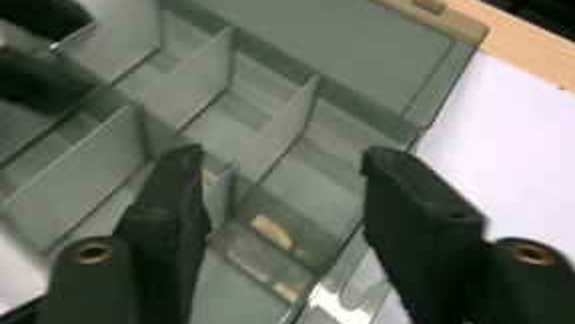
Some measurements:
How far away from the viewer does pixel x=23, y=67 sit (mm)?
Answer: It's about 151 millimeters away.
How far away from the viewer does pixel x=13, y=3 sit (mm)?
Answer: It's about 171 millimeters away.
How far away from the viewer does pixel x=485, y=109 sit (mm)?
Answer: It's about 258 millimeters away.
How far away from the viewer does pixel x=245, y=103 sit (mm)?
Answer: It's about 232 millimeters away.
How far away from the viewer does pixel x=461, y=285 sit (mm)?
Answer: It's about 76 millimeters away.
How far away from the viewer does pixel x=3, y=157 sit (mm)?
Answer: It's about 186 millimeters away.
